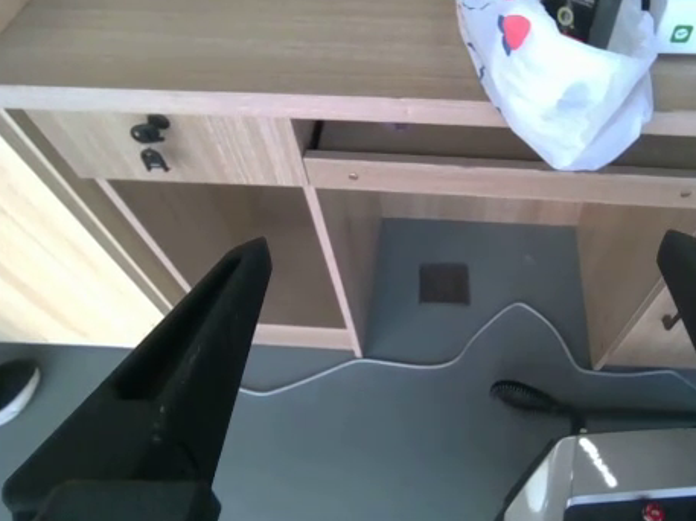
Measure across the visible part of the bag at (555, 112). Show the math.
Actual span ~ 10.6 cm
Opposite edges: (555, 20), (555, 168)
Apparent span = 168 - 20 = 148 px
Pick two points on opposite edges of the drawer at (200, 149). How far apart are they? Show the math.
Actual span ~ 27.3 cm
Opposite edges: (52, 144), (302, 153)
Apparent span = sqrt((302 - 52)**2 + (153 - 144)**2) = 250 px
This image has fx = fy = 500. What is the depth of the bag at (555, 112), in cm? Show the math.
Distance from the camera = focal length * actual span / apparent span = 500 * 10.6 / 148 = 35.8 cm
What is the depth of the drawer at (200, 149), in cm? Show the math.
Distance from the camera = focal length * actual span / apparent span = 500 * 27.3 / 250 = 54.6 cm
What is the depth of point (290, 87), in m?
0.457
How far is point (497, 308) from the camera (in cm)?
106.3
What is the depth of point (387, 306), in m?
1.072
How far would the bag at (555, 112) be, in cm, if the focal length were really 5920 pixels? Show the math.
Distance from the camera = focal length * actual span / apparent span = 5920 * 10.6 / 148 = 424.0 cm
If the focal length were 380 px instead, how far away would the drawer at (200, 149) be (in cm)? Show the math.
Distance from the camera = focal length * actual span / apparent span = 380 * 27.3 / 250 = 41.5 cm
